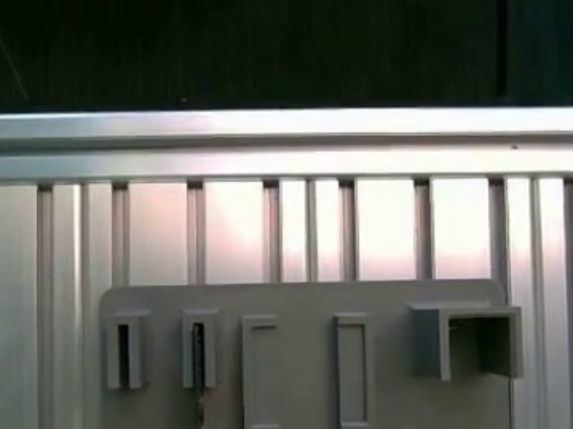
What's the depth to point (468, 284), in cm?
That's 33.2 centimeters.
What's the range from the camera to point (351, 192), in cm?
Point (351, 192) sits about 34.4 centimeters away.
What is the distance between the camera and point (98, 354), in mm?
The depth is 315 millimeters.
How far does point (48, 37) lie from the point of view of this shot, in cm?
116.7 centimeters.
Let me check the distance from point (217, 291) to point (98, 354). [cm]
Just about 7.0 centimeters.
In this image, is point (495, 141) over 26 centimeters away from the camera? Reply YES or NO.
YES
